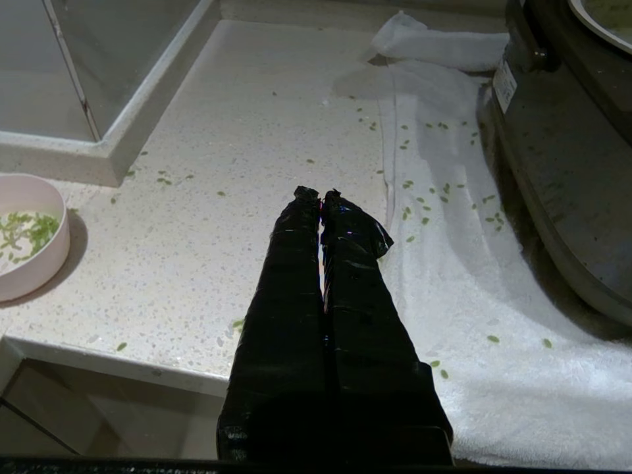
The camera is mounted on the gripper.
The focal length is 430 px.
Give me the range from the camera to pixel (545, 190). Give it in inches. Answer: 14.1
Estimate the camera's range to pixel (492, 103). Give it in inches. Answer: 18.6
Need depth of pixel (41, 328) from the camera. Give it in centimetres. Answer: 32.4
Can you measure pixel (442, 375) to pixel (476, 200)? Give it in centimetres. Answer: 19.9
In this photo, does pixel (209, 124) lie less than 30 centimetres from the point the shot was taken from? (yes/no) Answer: No.
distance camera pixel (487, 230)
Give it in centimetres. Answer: 42.8
